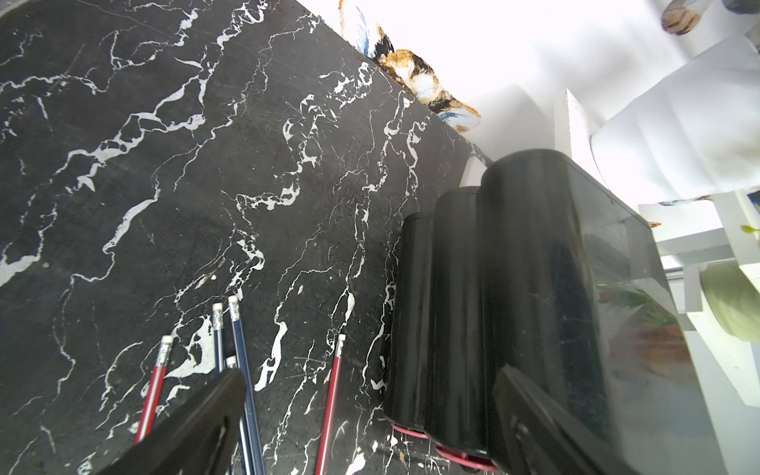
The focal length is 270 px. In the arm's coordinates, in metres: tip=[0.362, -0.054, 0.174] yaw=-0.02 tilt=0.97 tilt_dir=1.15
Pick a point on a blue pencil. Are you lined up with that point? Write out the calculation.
Blue pencil: pixel (251, 436)
Spot straight below the gripper: (275, 365)
Gap right in the image ~ -0.012 m
Gap up in the image ~ -0.046 m
Image right, in the arm's axes = (cos(yaw), sin(yaw)) = (cos(-0.02), sin(-0.02)) = (1.000, -0.020)
Image up, in the arm's axes = (-sin(yaw), cos(yaw)) = (0.020, 1.000)
Move = gap right * image right + gap up * image up = -0.012 * (1.000, -0.020) + (-0.046) * (0.020, 1.000) = (-0.013, -0.046) m
Target = tip + move = (0.362, -0.054) + (-0.013, -0.046) = (0.349, -0.100) m
Distance to move = sqrt((-0.013)**2 + (-0.046)**2) = 0.048 m
Lined up (within 0.02 m)? 0.048 >= 0.02, so no
